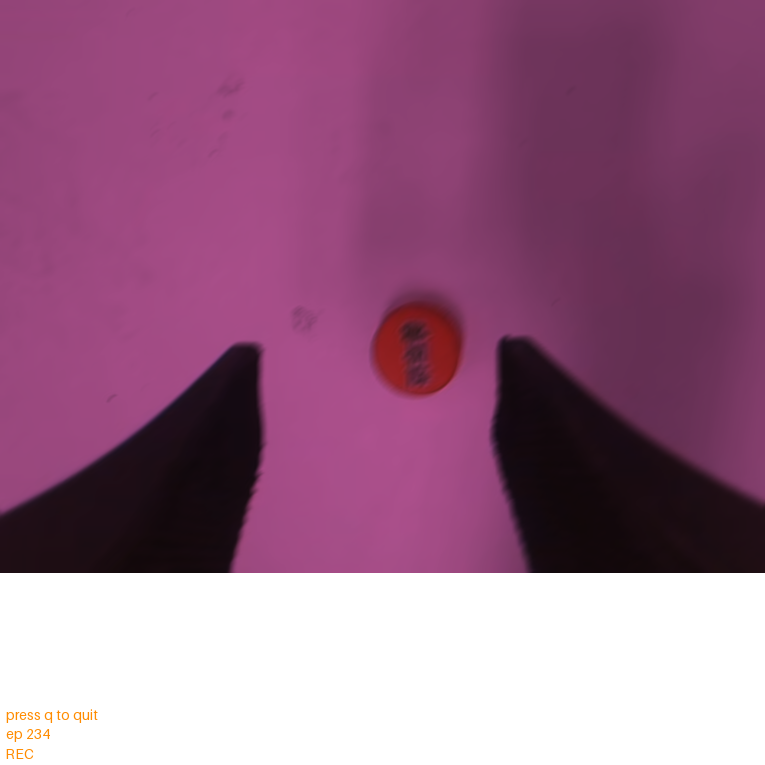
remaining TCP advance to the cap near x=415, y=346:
6 cm
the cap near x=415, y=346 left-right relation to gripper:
right
